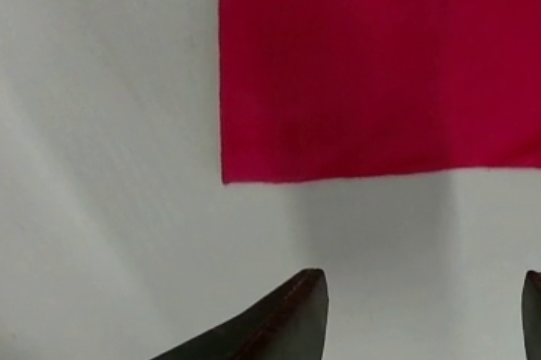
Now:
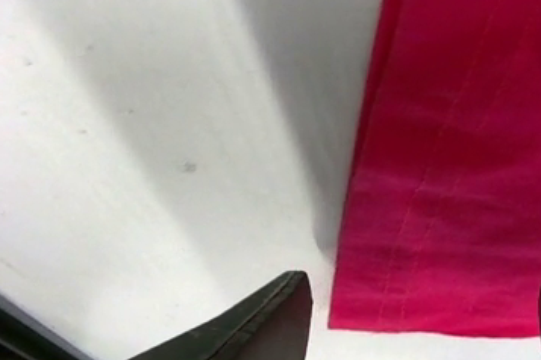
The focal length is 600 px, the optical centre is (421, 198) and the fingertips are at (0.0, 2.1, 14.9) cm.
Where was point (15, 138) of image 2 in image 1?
out of view
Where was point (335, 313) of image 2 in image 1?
[228, 173]
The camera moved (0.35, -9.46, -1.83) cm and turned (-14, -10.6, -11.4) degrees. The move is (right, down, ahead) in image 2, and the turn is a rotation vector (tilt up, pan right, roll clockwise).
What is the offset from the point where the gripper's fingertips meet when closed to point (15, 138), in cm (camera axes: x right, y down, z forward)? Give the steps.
In image 1: out of view, so can't triangulate
Depth by eye ~ 13.0 cm
Right of the camera = (x - centre x) * depth / focal length = (15 - 421) * 13.0 / 600 = -8.8 cm
Down from the camera = (y - centre y) * depth / focal length = (138 - 198) * 13.0 / 600 = -1.3 cm
From the fingertips = (right, down, depth) - fingertips = (-8.8, -1.3, 13.0) - (0.0, 2.1, 14.9) = (-8.8, -3.4, -1.9) cm
Would closing now pinch that exact spot? no
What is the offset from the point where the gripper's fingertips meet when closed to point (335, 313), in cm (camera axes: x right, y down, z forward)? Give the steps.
In image 1: (228, 173)
Lens distortion: small
Without the rotation = (228, 173) rotated by (14, 10.6, 11.4) degrees = (362, -1)
Disparity in y = -1 - 313 = -314 px
Pixels from centre = -1 - 198 = -199 px
Depth = (focal length * move down - pixels from centre * move ahead) / disparity = (600 * (-9.46) - (-199) * (-1.83)) / (-314) = (-5676 - 364.17) / (-314) = -6040.17 / (-314) = 19.2 cm
Right of the camera = (x - centre x) * depth / focal length = (335 - 421) * 19.2 / 600 = -2.8 cm
Down from the camera = (y - centre y) * depth / focal length = (313 - 198) * 19.2 / 600 = 3.7 cm
From the fingertips = (right, down, depth) - fingertips = (-2.8, 3.7, 19.2) - (0.0, 2.1, 14.9) = (-2.8, 1.6, 4.3) cm
Would closing now pinch that exact spot? no
